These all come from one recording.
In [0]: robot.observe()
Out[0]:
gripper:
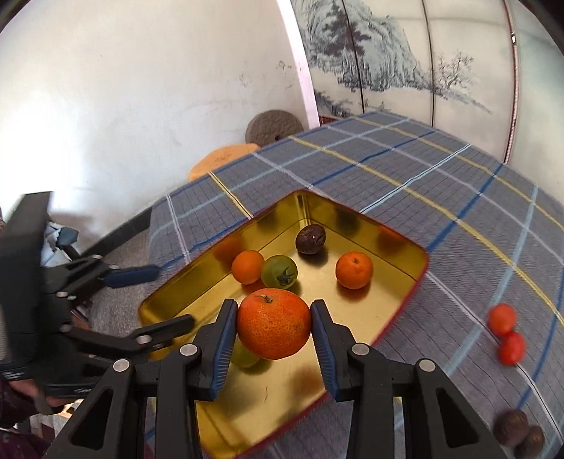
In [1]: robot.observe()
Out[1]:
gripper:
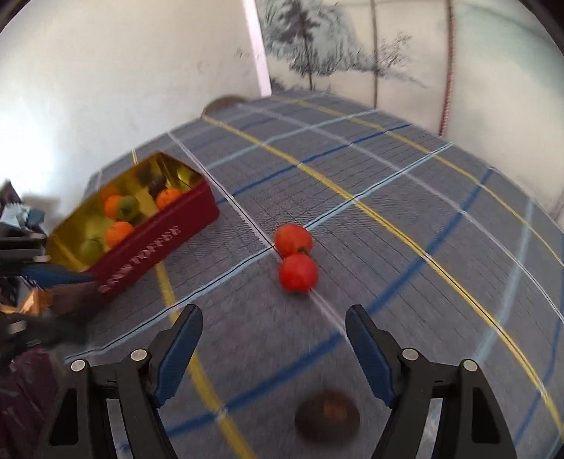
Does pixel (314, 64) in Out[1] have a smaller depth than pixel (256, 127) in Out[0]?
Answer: Yes.
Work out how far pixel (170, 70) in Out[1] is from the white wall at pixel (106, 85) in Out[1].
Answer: 19.1 in.
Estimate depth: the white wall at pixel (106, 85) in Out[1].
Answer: 39.9 in.
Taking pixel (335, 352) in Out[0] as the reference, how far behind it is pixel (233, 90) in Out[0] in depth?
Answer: 52.8 in.
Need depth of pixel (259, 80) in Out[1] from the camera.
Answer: 64.9 in.
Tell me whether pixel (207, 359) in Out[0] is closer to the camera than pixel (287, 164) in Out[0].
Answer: Yes.
